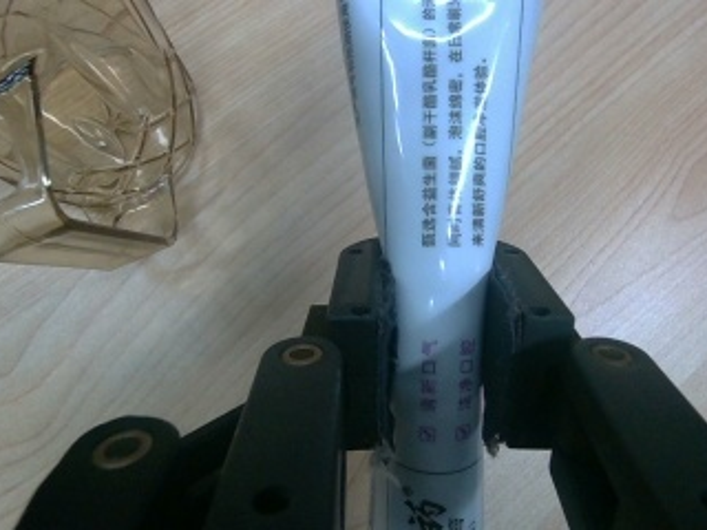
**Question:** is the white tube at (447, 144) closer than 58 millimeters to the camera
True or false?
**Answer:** False

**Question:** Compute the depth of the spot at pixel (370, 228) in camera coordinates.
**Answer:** 18.4 centimeters

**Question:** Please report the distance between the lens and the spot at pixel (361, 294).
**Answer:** 8.4 centimeters

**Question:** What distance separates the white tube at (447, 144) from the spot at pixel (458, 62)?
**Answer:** 1.3 centimeters

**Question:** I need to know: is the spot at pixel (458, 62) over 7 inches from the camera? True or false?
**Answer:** False

